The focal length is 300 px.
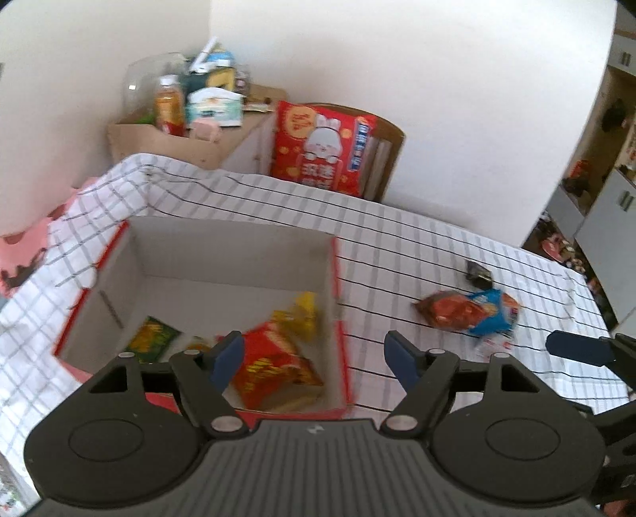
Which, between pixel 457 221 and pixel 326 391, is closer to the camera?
pixel 326 391

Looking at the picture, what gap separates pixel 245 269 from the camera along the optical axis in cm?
39.2

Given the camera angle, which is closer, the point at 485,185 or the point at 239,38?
the point at 239,38

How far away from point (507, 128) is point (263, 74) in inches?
39.01

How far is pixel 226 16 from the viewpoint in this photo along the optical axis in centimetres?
79.7

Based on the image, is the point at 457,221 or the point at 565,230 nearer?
the point at 457,221

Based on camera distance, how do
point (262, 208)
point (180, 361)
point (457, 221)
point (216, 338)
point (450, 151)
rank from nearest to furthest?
point (180, 361) → point (216, 338) → point (262, 208) → point (450, 151) → point (457, 221)

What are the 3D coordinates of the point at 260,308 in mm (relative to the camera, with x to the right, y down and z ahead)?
(-73, 58, 391)

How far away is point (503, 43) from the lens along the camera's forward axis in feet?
2.238

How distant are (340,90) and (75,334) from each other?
3.612 ft

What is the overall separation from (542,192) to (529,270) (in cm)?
85.5

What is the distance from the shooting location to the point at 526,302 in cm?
47.2

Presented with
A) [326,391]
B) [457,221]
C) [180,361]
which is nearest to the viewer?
[180,361]

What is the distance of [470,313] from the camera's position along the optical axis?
14.59 inches

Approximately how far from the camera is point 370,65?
0.887m

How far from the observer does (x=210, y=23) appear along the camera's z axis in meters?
0.807

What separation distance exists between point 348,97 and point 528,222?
104.3 cm

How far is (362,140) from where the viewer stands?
1.006 metres

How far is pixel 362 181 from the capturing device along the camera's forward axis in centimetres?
113.1

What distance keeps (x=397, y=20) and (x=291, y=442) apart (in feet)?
3.806

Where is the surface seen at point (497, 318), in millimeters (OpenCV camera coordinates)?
(271, 79, 377)

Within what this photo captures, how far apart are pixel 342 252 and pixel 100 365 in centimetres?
39.7

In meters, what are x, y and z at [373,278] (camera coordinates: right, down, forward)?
(0.092, 0.020, 0.461)
